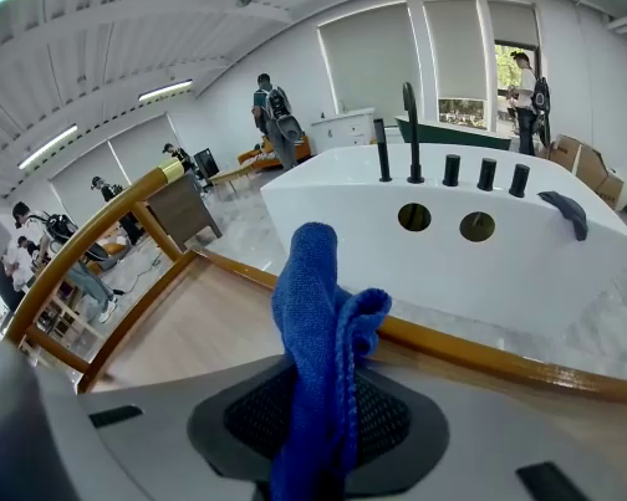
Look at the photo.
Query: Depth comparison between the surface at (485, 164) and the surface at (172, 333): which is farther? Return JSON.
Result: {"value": "surface at (485, 164)"}
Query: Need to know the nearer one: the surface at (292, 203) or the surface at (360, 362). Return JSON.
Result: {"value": "surface at (360, 362)"}
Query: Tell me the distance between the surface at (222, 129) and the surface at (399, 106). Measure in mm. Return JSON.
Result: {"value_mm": 4249}
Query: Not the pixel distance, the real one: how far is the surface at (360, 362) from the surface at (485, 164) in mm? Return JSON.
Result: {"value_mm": 608}
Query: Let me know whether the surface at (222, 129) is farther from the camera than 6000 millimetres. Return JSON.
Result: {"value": false}
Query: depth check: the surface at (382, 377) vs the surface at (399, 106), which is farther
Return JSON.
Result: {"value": "surface at (399, 106)"}
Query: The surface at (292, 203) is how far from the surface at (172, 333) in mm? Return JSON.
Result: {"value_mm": 735}
